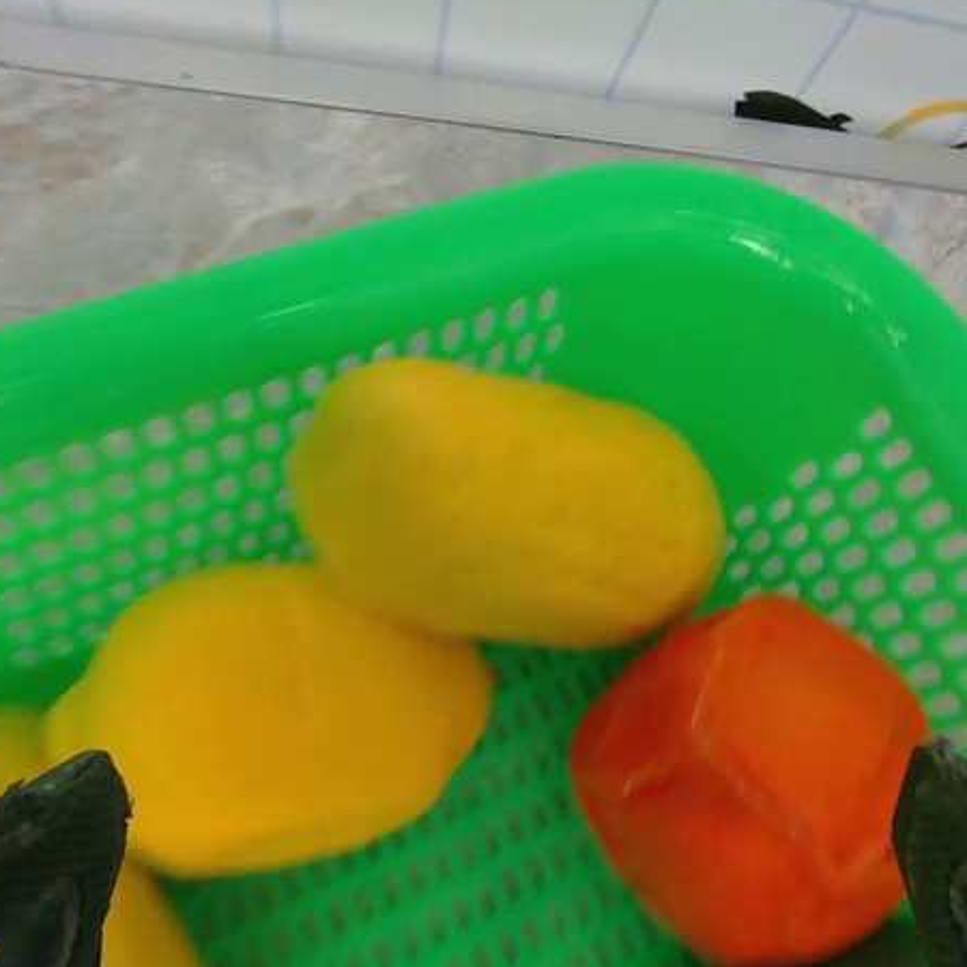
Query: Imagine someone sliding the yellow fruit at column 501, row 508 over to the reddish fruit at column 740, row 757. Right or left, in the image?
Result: right
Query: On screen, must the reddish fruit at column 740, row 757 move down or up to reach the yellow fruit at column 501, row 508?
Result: up
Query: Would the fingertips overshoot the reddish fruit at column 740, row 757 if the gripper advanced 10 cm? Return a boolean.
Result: true
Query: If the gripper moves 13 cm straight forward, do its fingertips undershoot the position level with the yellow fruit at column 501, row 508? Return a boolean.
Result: false
